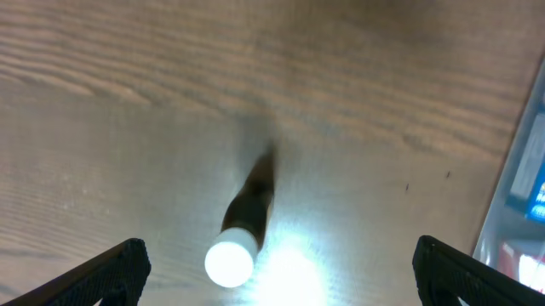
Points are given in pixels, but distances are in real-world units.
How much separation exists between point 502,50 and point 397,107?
99mm

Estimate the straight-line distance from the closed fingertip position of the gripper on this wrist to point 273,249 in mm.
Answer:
195

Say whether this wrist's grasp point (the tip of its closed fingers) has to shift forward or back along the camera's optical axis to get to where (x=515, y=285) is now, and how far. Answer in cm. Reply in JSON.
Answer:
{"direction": "back", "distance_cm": 3.4}

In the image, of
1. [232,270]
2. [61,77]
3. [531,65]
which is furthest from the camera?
[61,77]

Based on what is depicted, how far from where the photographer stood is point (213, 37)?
25.6 centimetres

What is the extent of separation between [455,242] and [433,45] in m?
0.186

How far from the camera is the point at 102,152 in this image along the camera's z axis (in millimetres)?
281

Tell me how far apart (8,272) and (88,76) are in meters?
0.243

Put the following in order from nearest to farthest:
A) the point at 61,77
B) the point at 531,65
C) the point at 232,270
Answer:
the point at 232,270 < the point at 531,65 < the point at 61,77

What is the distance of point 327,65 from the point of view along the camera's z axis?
0.251 metres

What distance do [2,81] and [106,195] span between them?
0.156m

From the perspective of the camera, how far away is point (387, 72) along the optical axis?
0.812 ft

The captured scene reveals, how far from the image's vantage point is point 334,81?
25.2 centimetres

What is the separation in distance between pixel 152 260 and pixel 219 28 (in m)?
0.246

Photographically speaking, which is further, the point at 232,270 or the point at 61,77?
the point at 61,77

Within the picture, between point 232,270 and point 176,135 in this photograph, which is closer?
point 232,270

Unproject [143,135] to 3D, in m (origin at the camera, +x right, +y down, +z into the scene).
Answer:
(-0.131, -0.018, 0.275)

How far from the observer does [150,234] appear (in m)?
0.288

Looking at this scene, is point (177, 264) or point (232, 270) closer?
point (232, 270)

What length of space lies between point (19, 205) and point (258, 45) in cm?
30.8

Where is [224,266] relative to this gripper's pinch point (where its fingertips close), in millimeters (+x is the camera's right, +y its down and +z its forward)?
(-30, 34, 71)

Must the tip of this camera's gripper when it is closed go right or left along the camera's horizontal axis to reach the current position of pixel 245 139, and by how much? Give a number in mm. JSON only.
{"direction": "left", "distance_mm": 27}

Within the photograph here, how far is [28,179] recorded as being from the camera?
0.292 m

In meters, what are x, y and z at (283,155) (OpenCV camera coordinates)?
(0.008, 0.001, 0.266)

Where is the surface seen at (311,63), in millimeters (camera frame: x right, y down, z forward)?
(33, -82, 252)

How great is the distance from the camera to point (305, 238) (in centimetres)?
27.5

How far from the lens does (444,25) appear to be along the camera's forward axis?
238 millimetres
